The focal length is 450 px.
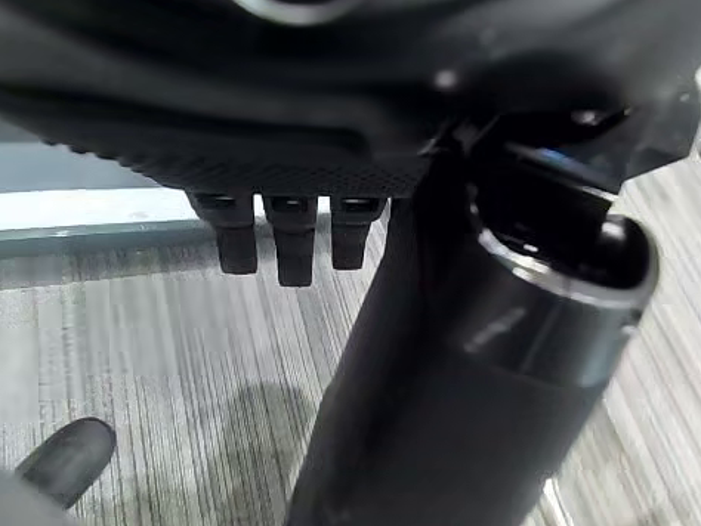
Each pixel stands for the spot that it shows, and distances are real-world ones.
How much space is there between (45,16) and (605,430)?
35.80 inches

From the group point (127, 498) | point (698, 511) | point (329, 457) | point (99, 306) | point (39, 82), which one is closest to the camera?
point (39, 82)

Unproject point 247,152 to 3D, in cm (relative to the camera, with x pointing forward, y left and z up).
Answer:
(6.3, 1.4, 1.5)

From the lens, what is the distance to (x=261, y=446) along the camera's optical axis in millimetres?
563

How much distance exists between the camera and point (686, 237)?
104.9cm

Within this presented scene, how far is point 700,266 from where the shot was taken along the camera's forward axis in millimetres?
1026

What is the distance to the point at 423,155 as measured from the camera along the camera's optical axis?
0.062m

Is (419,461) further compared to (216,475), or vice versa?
(216,475)

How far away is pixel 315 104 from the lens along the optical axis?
53 millimetres

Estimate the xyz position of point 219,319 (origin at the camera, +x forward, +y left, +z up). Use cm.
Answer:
(60.8, 17.9, -7.8)

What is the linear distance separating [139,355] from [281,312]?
192 millimetres

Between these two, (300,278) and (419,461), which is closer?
(419,461)

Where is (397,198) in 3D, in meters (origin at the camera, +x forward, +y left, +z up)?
(0.075, -0.008, 0.011)

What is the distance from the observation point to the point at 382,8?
0.155ft

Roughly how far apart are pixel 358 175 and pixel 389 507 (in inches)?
1.93

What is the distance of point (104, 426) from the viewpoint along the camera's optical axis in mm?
480

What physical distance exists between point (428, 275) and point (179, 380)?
0.572 metres

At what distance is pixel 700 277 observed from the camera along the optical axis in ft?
3.317

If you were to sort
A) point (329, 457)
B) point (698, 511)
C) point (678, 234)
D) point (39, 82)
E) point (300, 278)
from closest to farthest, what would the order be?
1. point (39, 82)
2. point (329, 457)
3. point (300, 278)
4. point (698, 511)
5. point (678, 234)

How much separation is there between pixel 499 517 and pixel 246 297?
0.597m

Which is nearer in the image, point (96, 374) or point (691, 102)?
point (691, 102)

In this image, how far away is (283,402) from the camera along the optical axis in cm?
59.4

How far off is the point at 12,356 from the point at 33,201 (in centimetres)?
18.8
